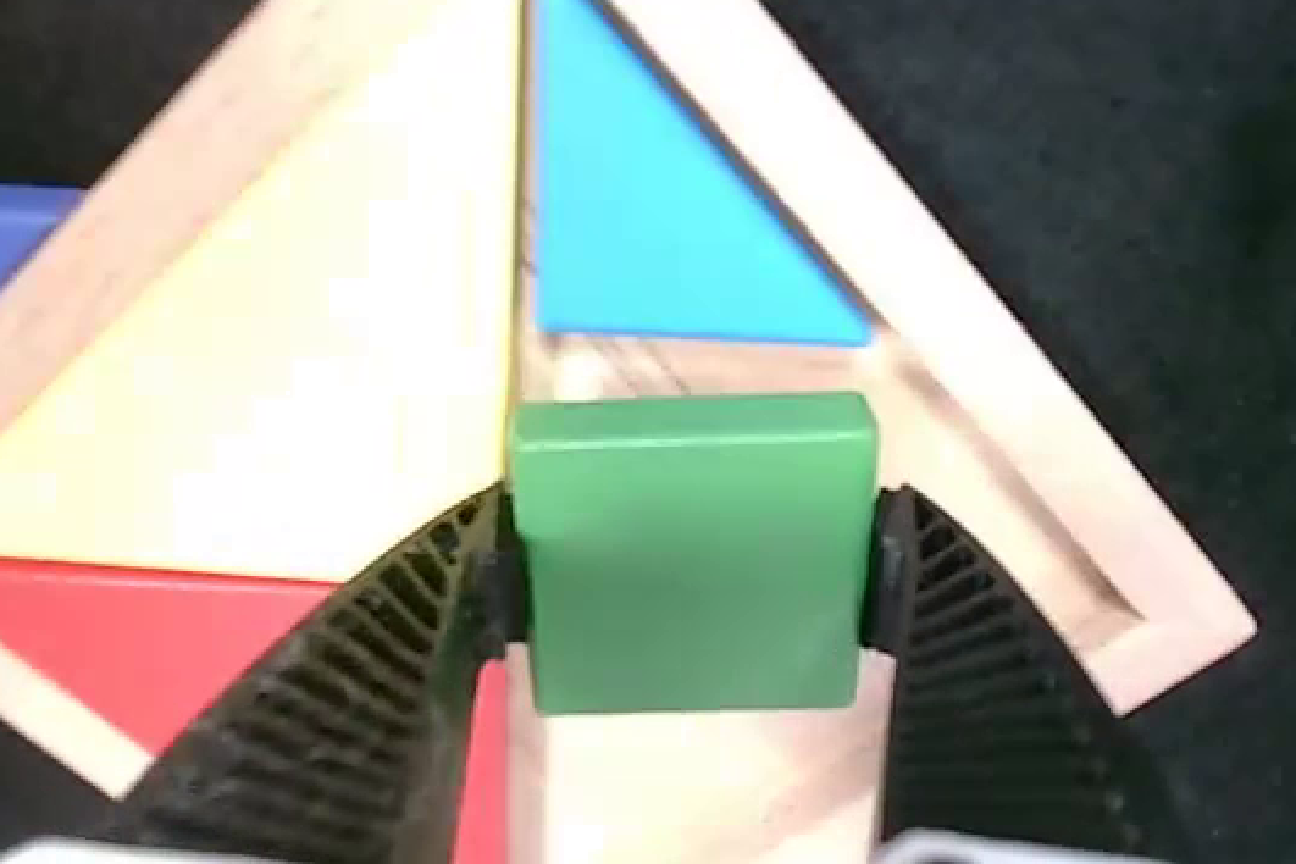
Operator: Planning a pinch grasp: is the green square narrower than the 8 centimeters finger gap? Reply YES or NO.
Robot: YES.
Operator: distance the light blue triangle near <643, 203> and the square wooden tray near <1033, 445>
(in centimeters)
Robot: ~5.4 centimeters.
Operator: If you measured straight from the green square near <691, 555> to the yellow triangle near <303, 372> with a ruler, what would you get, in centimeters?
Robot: ~4.6 centimeters.
